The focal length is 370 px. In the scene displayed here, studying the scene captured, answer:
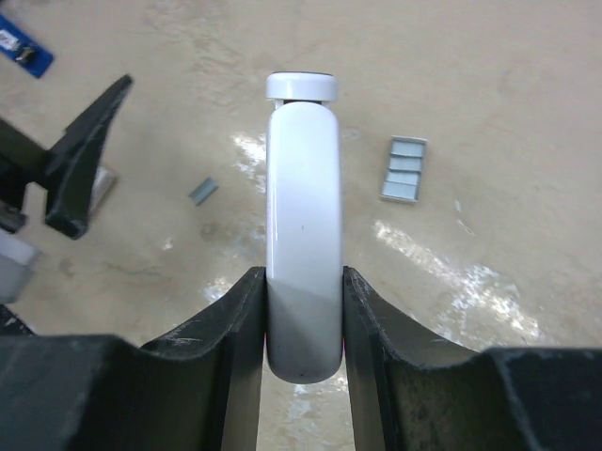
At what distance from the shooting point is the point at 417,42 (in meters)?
0.33

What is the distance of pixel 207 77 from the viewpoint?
1.204 feet

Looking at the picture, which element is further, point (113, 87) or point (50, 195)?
point (113, 87)

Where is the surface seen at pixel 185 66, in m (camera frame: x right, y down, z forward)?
(-0.125, -0.168, 0.373)

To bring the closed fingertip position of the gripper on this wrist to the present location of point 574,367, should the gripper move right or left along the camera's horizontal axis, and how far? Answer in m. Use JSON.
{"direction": "right", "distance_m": 0.025}

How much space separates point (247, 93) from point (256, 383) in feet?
1.00

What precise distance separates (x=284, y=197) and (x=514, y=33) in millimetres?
309

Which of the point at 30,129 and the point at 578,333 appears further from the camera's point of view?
the point at 30,129

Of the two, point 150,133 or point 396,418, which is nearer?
point 396,418

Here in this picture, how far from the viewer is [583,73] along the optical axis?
0.990ft

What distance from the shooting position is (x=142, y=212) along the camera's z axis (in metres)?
0.36

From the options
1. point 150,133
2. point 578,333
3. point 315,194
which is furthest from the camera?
point 150,133

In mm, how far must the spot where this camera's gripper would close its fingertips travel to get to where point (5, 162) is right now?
193

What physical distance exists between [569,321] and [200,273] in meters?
0.30

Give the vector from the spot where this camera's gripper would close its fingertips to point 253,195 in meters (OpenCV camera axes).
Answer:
(-0.049, -0.050, 0.191)

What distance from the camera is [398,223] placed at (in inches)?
12.32

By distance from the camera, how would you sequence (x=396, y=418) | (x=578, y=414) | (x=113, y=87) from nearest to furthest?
(x=578, y=414) < (x=396, y=418) < (x=113, y=87)

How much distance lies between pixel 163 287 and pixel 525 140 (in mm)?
342

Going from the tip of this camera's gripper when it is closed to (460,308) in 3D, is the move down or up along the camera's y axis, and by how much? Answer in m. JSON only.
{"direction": "down", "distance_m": 0.044}

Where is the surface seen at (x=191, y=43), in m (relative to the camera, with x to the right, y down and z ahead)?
(-0.120, -0.192, 0.376)

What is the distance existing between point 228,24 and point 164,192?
7.13 inches

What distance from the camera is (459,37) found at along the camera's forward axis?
12.81 inches

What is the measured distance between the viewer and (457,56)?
32.3cm

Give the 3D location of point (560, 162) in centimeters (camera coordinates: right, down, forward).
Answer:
(20.3, -5.6, 29.5)

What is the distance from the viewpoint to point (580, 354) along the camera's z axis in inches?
1.31

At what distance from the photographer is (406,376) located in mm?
54

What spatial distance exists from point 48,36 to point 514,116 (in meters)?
0.49
